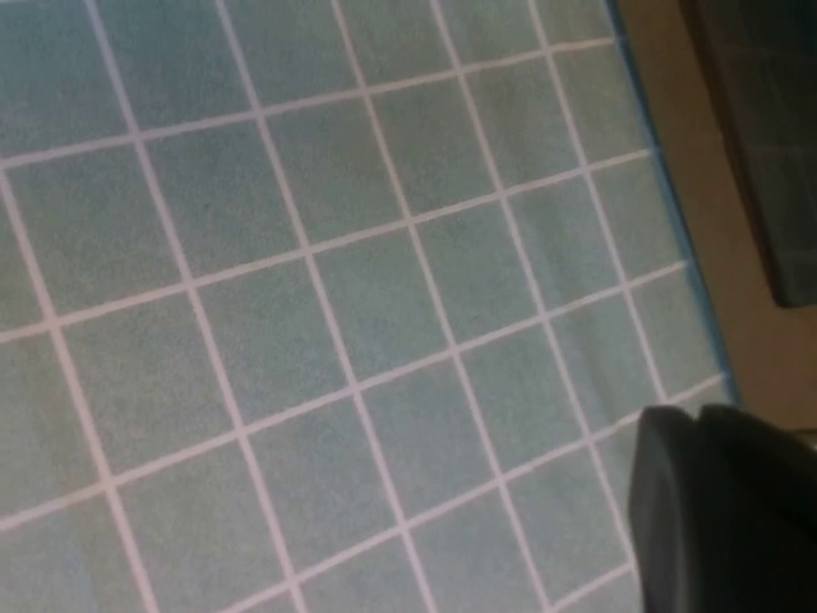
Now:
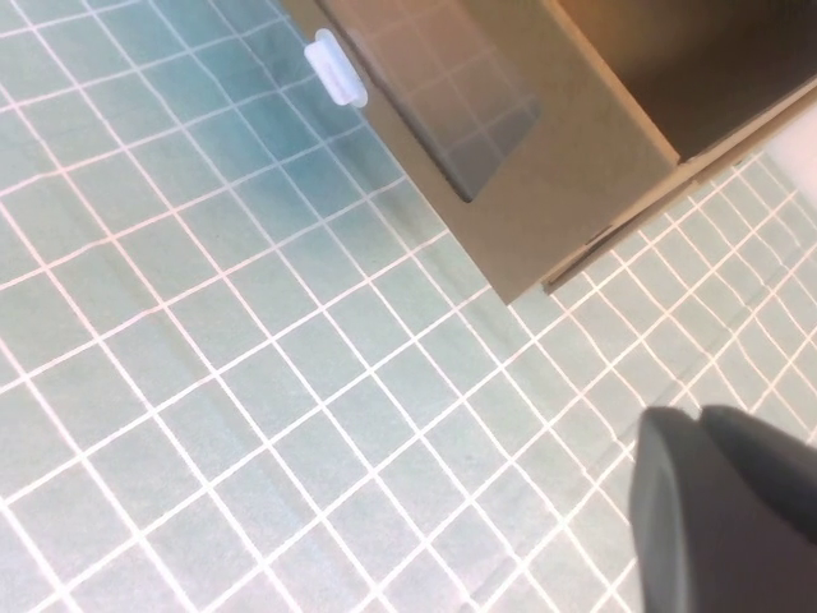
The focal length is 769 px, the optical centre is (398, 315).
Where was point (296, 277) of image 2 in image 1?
[327, 319]
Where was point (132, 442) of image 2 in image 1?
out of view
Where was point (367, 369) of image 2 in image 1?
[396, 522]
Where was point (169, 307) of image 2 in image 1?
[63, 330]
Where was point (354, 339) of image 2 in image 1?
[392, 458]
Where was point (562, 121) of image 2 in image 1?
out of view
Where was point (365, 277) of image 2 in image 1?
[451, 344]
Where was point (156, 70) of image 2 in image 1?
out of view
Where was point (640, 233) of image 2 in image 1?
out of view
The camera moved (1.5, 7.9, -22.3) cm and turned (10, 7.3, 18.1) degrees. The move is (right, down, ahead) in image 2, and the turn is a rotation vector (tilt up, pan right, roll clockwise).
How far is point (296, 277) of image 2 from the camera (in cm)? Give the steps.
In image 1: (327, 319)
Lens distortion: small
Without the rotation = (327, 319) rotated by (-10, -7.3, -18.1) degrees = (252, 493)
Shift in y = 493 - 277 = 216 px
Pixels from centre = 493 - 315 = 178 px
Depth = (focal length × move down - pixels from centre × move ahead) / shift = (769 × 7.9 - 178 × (-22.3)) / 216 = (6075.1 - (-3969.4)) / 216 = 10044.5 / 216 = 46.5 cm
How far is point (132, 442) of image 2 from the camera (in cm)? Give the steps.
In image 1: out of view, so can't triangulate
Depth ≈ 38.7 cm
